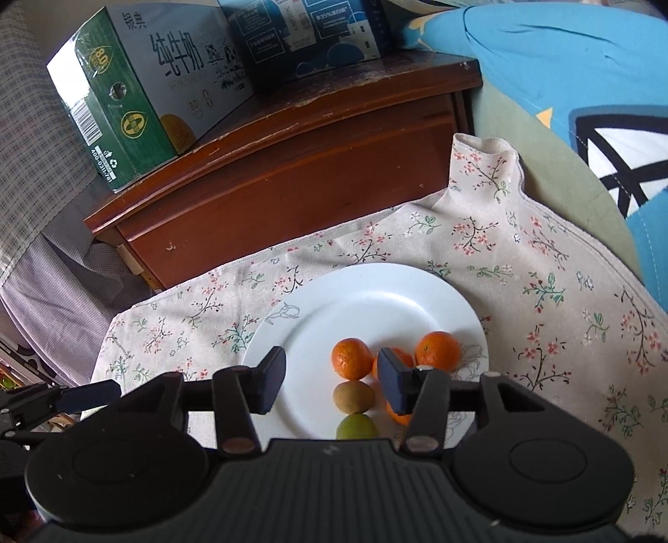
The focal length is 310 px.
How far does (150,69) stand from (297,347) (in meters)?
0.318

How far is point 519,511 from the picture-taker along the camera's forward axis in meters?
0.034

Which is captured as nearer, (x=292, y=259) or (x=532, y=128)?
(x=532, y=128)

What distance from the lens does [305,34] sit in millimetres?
372

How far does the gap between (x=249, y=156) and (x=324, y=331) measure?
189mm

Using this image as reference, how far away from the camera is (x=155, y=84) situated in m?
0.233

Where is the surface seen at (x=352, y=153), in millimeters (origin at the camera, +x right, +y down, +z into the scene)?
(24, -131, 302)

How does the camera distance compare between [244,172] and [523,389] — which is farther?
[244,172]

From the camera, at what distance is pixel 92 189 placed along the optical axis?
511 millimetres

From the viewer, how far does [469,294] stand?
0.818 feet

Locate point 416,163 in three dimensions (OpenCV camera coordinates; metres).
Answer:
(0.095, -0.128, 0.314)

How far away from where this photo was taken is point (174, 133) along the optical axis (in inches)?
10.38

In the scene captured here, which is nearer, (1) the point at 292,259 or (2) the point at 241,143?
(2) the point at 241,143

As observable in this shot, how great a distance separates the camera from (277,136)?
26.8 cm

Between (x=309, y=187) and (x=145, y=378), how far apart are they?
29.9cm

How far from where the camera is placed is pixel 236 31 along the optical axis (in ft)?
1.282

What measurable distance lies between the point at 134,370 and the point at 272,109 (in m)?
0.352

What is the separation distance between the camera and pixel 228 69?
0.394m

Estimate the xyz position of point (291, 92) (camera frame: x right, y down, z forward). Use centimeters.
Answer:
(-4.7, -23.0, 32.8)

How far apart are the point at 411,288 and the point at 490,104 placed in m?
0.197

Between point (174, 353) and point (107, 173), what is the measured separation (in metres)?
0.230

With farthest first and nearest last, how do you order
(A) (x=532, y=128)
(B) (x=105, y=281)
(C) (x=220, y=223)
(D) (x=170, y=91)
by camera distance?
(B) (x=105, y=281) → (C) (x=220, y=223) → (D) (x=170, y=91) → (A) (x=532, y=128)

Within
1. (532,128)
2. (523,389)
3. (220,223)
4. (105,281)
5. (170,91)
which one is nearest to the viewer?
(523,389)
